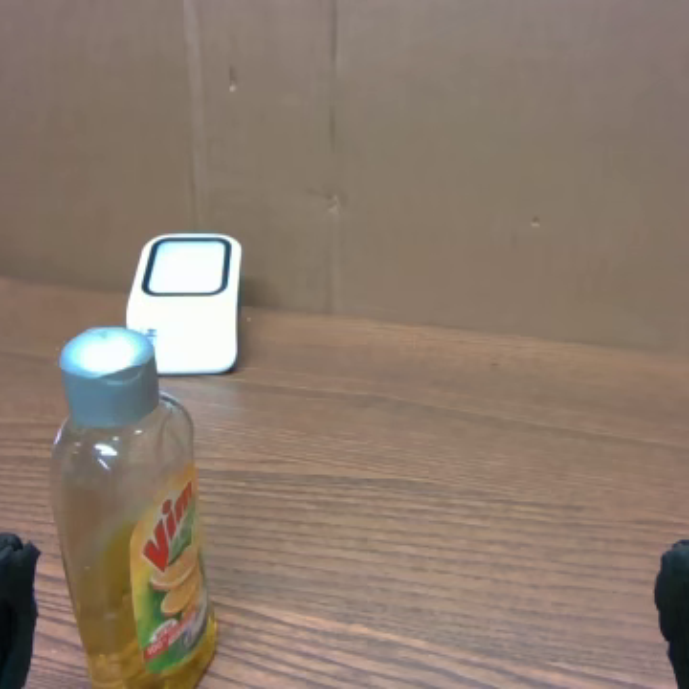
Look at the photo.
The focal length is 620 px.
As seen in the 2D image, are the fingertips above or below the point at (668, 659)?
The fingertips appear above the point at (668, 659) in the 2D image.

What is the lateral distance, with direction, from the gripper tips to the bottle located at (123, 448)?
The left/right gap between the gripper fingers and the bottle measures 0.083 metres to the left.

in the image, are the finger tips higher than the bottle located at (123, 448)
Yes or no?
No.

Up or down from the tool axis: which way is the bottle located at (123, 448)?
For pointing at the bottle located at (123, 448), the required vertical shift in the end effector's frame is down.

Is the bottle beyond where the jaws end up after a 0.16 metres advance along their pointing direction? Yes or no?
No.

